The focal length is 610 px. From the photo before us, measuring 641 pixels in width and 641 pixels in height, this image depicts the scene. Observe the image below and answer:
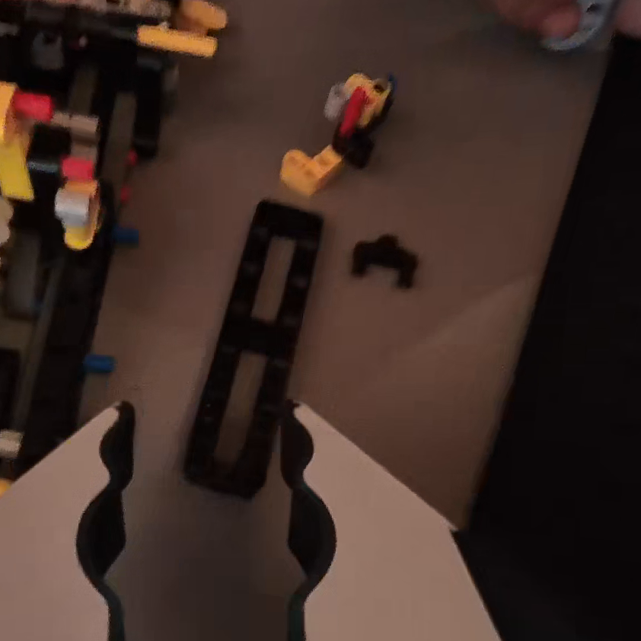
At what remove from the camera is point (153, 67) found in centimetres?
21.0

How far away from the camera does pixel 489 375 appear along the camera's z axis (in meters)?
0.215

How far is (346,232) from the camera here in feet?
0.770

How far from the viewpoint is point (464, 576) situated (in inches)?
3.31

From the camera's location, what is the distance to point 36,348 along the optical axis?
16.4cm

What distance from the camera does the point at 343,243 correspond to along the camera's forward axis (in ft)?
0.759

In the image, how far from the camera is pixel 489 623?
0.076 meters

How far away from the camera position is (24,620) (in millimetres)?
66
